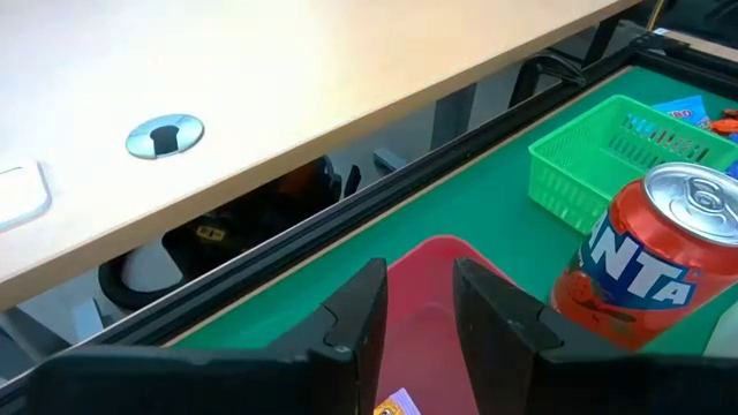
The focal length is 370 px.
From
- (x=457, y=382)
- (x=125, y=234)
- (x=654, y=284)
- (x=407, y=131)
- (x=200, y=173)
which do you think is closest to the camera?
(x=654, y=284)

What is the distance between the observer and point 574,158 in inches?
14.50

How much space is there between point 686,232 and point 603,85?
1.346 ft

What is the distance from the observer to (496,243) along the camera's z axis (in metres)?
0.32

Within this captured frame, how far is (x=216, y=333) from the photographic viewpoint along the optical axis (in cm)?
26.2

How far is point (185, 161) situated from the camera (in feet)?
1.16

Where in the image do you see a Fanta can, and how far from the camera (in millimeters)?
(646, 256), 180 millimeters

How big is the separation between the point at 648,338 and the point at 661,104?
34.7 cm

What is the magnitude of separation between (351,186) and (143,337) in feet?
3.07

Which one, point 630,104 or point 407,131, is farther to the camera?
point 407,131

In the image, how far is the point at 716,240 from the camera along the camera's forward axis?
0.532ft

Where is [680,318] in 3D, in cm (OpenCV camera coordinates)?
(16.7, 5.8, 19.9)

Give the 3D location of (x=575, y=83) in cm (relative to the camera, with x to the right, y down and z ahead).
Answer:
(25.6, -16.1, 46.5)

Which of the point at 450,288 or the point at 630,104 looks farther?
the point at 630,104

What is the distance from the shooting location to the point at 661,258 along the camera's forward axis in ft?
0.57

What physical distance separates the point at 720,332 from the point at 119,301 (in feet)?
4.49

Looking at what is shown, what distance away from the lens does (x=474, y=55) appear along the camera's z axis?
510 millimetres

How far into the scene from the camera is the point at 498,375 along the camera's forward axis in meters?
0.07
